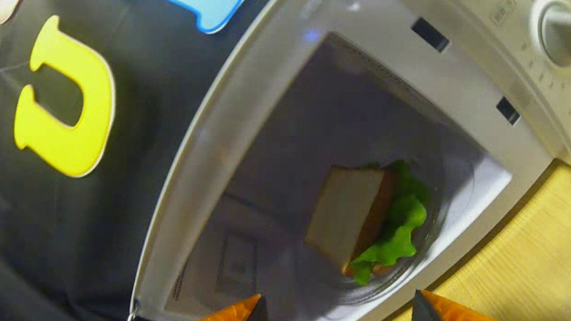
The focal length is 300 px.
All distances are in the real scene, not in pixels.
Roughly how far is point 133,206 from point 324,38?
1.739 ft

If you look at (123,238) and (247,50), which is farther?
(123,238)

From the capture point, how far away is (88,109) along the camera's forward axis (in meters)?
0.43

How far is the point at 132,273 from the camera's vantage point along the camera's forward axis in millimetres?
561

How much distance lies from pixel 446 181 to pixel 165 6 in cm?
49.8

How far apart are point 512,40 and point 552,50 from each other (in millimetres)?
28

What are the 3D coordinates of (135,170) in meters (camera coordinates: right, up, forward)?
(-0.279, -0.017, 0.488)

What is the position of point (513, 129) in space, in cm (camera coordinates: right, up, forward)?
(14.1, 2.6, 14.1)

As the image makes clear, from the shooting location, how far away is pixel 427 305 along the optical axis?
0.365ft

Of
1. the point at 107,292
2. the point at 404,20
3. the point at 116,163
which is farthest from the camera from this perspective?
the point at 107,292

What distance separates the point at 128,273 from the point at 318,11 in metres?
0.69

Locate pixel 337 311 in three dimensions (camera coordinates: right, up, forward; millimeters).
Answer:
(50, -179, 265)

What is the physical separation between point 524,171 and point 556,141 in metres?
0.04

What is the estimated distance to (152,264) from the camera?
0.18m

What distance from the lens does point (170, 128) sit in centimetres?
46.7

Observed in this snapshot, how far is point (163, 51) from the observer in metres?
0.42

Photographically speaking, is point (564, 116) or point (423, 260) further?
point (423, 260)

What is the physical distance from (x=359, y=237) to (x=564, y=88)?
0.19 metres

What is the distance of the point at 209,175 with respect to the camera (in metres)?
0.15

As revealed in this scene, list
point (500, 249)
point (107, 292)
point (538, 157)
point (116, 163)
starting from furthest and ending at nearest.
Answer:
1. point (107, 292)
2. point (116, 163)
3. point (500, 249)
4. point (538, 157)

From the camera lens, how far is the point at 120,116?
45.2 centimetres

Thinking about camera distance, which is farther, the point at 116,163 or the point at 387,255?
the point at 116,163

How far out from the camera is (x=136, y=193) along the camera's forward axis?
50.3 cm
